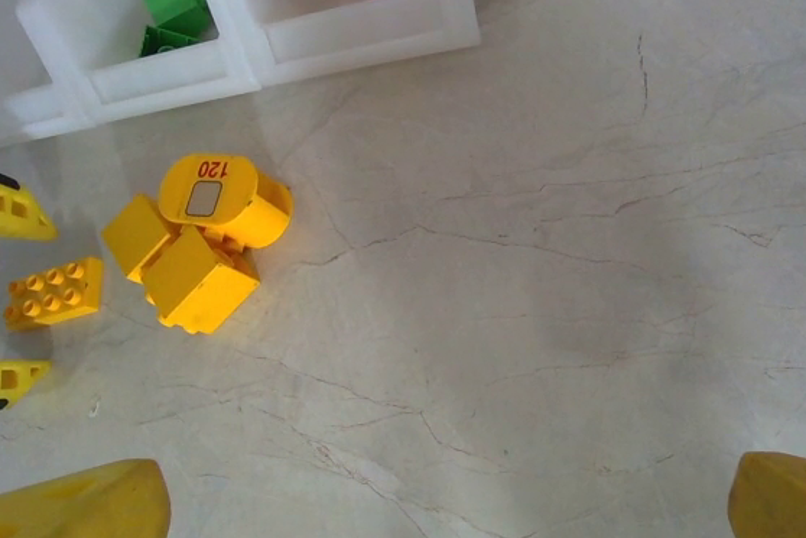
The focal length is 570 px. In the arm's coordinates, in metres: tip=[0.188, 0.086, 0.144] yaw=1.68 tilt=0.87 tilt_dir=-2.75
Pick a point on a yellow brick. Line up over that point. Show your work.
Yellow brick: at (61, 294)
Spot straight below the gripper: (561, 487)
Offset right in the picture ≈ -0.279 m
Offset up in the picture ≈ 0.108 m
Picture right, in the arm's axes = (cos(yaw), sin(yaw)) = (cos(1.68), sin(1.68)) = (-0.109, 0.994)
Picture up, in the arm's axes = (-sin(yaw), cos(yaw)) = (-0.994, -0.109)
Move = offset right * picture right + offset up * picture up = -0.279 * (-0.109, 0.994) + 0.108 * (-0.994, -0.109) = (-0.077, -0.289) m
Goal = tip + move = (0.188, 0.086) + (-0.077, -0.289) = (0.111, -0.203) m
Length of the move = sqrt((-0.077)^2 + (-0.289)^2) = 0.299 m
Lined up before moving (within 0.02 m)? 0.299 >= 0.02, so no
